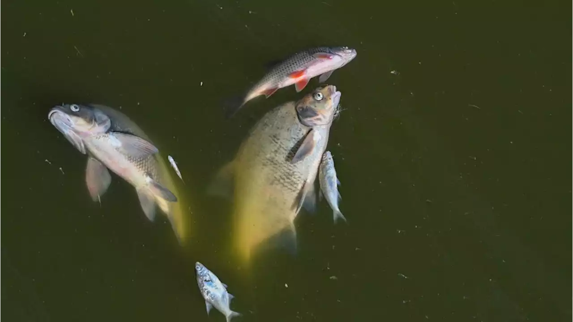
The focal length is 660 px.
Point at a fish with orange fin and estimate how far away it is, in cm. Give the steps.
Pixel: (300, 71)
Endpoints: (229, 111), (354, 49)
Size in the image = sqrt((354 - 229)^2 + (111 - 49)^2) = 140 px
Actual size: about 29.0 cm
Depth = focal length * actual size / size in the image = 660 * 29.0 / 140 = 136.7 cm
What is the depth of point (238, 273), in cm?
156.9
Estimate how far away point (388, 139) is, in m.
1.468
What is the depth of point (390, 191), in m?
1.488
